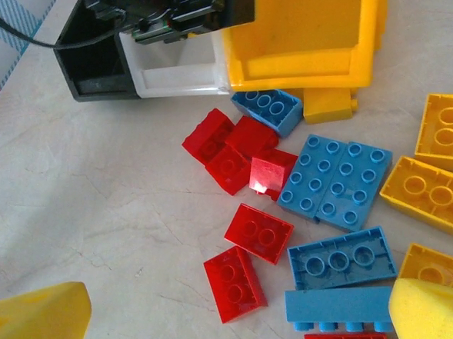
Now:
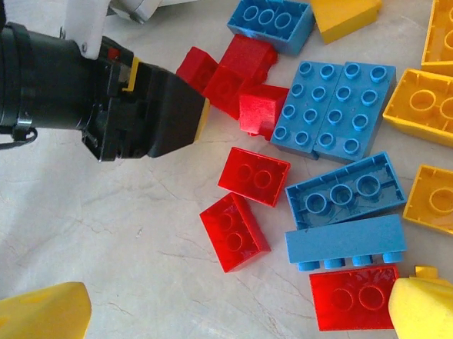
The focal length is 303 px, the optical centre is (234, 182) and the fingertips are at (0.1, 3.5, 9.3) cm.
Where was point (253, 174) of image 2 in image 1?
[258, 231]
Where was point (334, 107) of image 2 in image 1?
[337, 180]
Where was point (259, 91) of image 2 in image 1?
[270, 155]
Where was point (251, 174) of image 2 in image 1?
[256, 230]
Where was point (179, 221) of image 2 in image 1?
[180, 266]
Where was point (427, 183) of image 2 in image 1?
[416, 259]
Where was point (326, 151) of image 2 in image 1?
[327, 219]
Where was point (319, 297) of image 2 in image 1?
out of view
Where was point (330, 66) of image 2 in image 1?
[335, 143]
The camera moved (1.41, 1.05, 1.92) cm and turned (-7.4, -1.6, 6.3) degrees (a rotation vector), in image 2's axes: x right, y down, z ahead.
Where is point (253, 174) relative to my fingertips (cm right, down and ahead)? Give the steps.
Same point in image 1: (258, 231)
Lens distortion: small
Without the rotation = (258, 231) rotated by (7.4, 1.6, -6.3) degrees = (269, 188)
Disparity in x = 269 - 253 = 16 px
Pixels from centre = 269 - 234 = 35 px
Depth = (focal length * move right - pixels from centre * move ahead) / disparity = (303 * 1.41 - 35 * 1.92) / 16 = (427.23 - 67.2) / 16 = 360.03 / 16 = 22.5 cm
Right of the camera = (x - centre x) * depth / focal length = (253 - 234) * 22.5 / 303 = 1.4 cm
Down from the camera = (y - centre y) * depth / focal length = (174 - 182) * 22.5 / 303 = -0.6 cm
From the fingertips = (right, down, depth) - fingertips = (1.4, -0.6, 22.5) - (0.1, 3.5, 9.3) = (1.3, -4.1, 13.2) cm
Between the fingers? no
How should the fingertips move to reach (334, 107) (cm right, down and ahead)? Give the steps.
Same point in image 1: (337, 180)
Lens distortion: small
Without the rotation = (337, 180) rotated by (7.4, 1.6, -6.3) degrees = (345, 128)
Disparity in y = 128 - 107 = 21 px
Pixels from centre = 128 - 182 = -54 px
Depth = (focal length * move down - pixels from centre * move ahead) / disparity = (303 * 1.05 - (-54) * 1.92) / 21 = (318.15 - (-103.68)) / 21 = 421.83 / 21 = 20.1 cm
Right of the camera = (x - centre x) * depth / focal length = (334 - 234) * 20.1 / 303 = 6.6 cm
Down from the camera = (y - centre y) * depth / focal length = (107 - 182) * 20.1 / 303 = -5.0 cm
From the fingertips = (right, down, depth) - fingertips = (6.6, -5.0, 20.1) - (0.1, 3.5, 9.3) = (6.5, -8.5, 10.8) cm
Between the fingers? no
